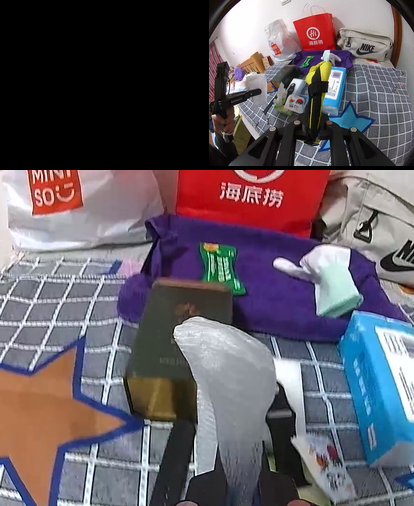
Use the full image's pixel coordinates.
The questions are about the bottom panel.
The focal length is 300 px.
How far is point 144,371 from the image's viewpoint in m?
0.210

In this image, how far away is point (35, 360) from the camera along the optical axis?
0.277 metres

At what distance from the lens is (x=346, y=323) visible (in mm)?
318

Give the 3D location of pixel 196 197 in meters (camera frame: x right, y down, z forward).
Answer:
(-0.021, -0.224, 0.441)

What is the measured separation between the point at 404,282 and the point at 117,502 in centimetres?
58.9

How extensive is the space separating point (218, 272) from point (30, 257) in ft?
0.970

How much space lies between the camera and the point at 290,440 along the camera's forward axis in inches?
8.41

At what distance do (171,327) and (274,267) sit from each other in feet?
0.815

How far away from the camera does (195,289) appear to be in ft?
0.921

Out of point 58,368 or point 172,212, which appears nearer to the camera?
point 58,368

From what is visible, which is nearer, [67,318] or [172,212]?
[67,318]

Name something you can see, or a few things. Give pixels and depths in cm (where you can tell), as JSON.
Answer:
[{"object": "black strap", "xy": [171, 469], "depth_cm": 21.7}, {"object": "dark box", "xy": [178, 351]}, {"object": "blue tissue pack", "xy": [395, 388], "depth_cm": 22.8}, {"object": "purple towel", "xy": [283, 298], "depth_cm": 38.1}]

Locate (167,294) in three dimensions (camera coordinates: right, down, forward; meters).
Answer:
(-0.036, -0.040, 0.273)

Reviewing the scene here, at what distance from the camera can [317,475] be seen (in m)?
0.188

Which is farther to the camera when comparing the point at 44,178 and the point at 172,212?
the point at 172,212

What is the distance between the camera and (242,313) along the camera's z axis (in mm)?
317

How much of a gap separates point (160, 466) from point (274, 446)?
90 mm

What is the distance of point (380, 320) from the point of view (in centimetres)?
29.2
